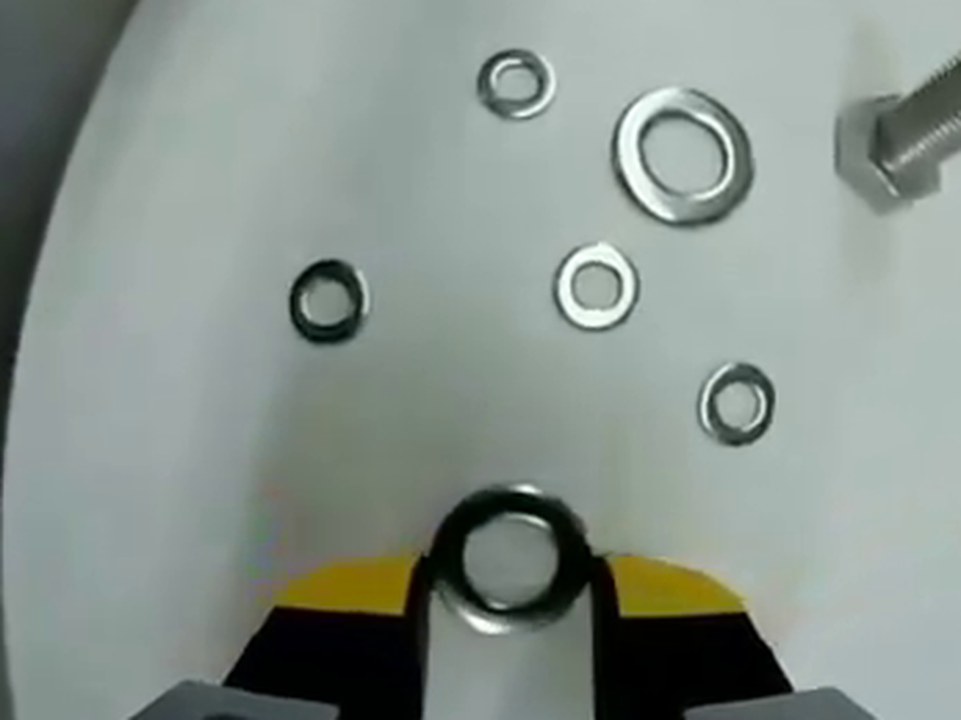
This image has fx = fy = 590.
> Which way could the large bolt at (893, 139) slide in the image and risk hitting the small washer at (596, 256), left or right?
left
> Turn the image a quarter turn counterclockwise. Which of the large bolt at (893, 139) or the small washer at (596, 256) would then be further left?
the large bolt
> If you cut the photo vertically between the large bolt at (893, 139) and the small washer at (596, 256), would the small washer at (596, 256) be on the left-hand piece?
yes
